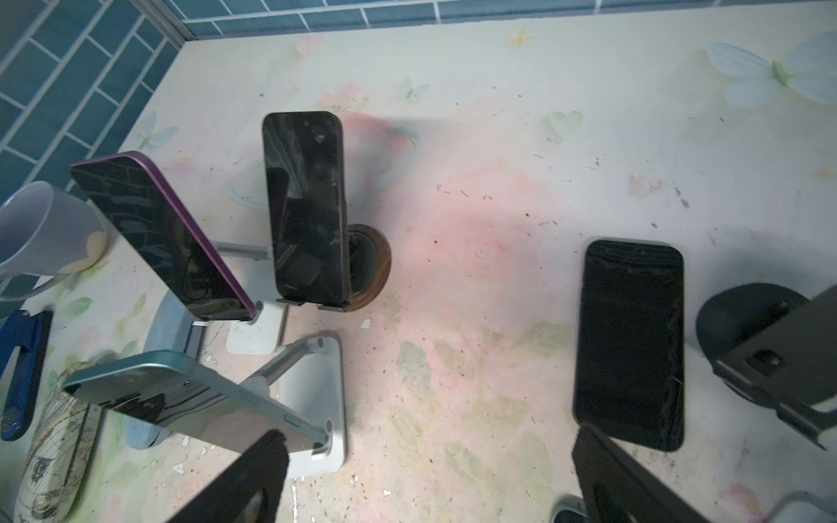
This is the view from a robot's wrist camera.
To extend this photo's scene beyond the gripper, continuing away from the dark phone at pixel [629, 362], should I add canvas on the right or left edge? left
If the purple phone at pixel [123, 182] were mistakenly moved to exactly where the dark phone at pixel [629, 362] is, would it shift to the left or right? right
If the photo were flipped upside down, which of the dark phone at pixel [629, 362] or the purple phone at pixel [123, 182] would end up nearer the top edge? the dark phone
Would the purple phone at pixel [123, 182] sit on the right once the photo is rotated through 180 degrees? yes
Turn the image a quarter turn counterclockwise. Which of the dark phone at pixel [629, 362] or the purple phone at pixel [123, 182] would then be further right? the dark phone
